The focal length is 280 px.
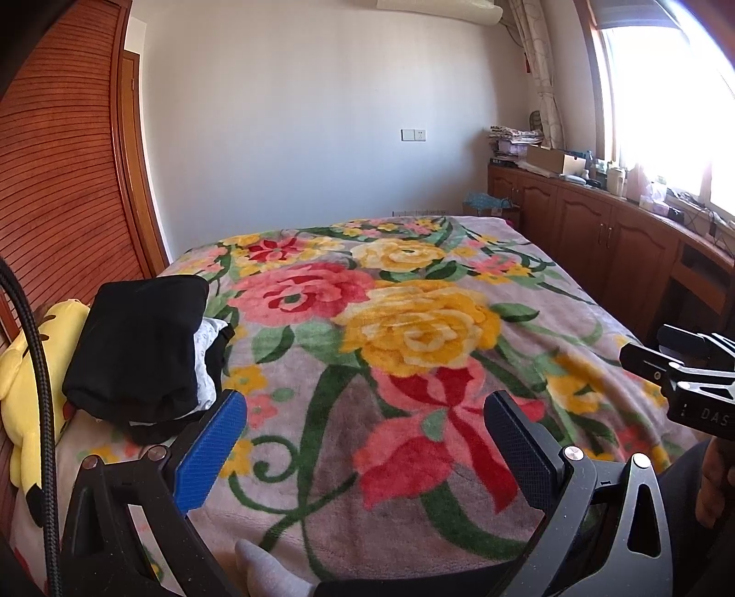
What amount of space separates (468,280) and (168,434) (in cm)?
51.4

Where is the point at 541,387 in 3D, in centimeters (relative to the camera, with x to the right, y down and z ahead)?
(20.1, 8.8, 27.0)

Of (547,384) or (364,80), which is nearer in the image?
(547,384)

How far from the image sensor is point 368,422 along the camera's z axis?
25.6 cm

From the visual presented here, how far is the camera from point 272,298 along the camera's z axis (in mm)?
481

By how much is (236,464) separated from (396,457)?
0.145 metres

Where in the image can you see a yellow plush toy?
[27, 368]

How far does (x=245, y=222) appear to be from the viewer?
5.999 feet

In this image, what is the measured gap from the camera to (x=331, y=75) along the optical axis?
1.394 metres

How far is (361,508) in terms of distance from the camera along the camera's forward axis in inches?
7.18

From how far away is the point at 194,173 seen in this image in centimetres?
159.5

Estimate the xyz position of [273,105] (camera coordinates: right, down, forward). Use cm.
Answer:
(-59.6, -133.8, 145.8)

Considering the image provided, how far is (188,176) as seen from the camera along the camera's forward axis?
5.233 ft

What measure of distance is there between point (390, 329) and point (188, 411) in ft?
0.878

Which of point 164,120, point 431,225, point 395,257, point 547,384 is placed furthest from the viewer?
point 164,120

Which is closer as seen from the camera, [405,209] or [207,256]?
[207,256]

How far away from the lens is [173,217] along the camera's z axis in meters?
1.713

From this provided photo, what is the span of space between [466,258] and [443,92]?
5.521ft

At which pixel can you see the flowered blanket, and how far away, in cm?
(413, 330), 37.8 cm
